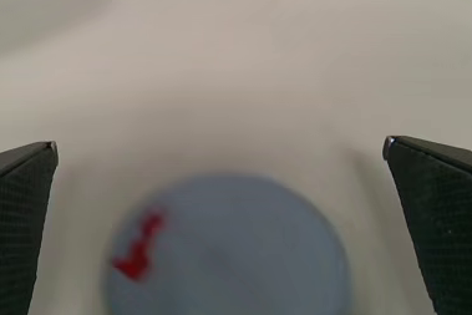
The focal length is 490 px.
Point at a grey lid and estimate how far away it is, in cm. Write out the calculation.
Position in the image: (229, 293)
Opposite edges: (106, 291), (350, 285)
Size in pixels = √((350 - 106)² + (291 - 285)²) = 244 px
Actual size ≈ 4.3 cm
Depth = focal length × actual size / size in pixels = 490 × 4.3 / 244 = 8.6 cm
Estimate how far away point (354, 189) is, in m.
0.115
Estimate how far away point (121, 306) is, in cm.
8.4
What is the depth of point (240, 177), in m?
0.100
